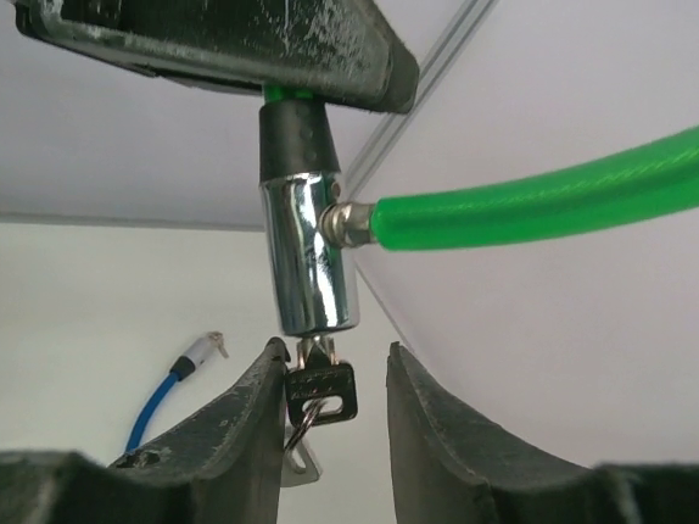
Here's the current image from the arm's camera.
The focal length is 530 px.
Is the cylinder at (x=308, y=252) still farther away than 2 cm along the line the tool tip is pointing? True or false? False.
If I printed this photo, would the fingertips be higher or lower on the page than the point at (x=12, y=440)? Higher.
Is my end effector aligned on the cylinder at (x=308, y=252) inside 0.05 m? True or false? True.
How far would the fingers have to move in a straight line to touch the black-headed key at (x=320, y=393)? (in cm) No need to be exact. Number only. 2
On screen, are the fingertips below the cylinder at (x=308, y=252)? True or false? True.
